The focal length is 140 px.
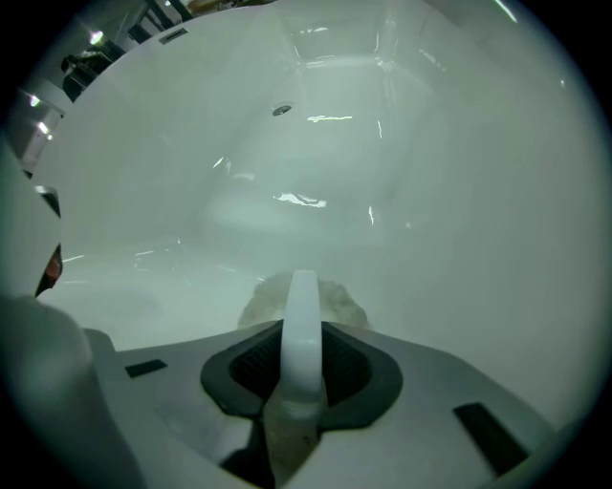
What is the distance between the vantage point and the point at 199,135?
0.953ft

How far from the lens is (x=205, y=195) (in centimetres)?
31.3

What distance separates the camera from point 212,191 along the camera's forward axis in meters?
0.313

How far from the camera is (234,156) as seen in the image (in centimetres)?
32.1

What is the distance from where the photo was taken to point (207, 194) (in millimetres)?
313

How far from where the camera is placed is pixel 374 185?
253 mm

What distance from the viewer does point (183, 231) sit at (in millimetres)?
295
